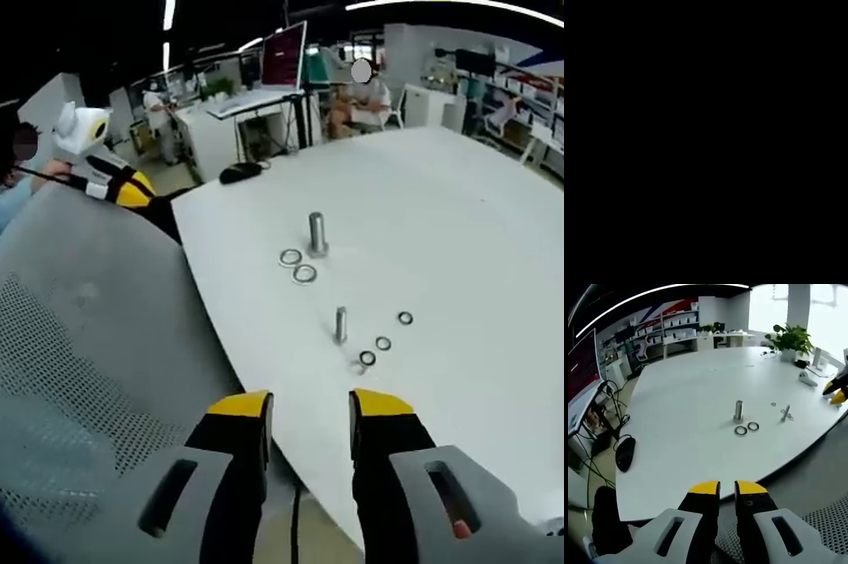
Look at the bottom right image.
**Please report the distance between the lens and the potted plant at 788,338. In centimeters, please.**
Depth: 64 cm.

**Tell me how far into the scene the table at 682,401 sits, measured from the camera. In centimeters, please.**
The camera is 47 cm from the table at 682,401.

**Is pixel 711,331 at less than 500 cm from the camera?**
yes

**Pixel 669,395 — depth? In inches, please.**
20 in or so.

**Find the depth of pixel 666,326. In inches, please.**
I'd say 150 in.

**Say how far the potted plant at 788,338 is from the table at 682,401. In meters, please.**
~0.94 m

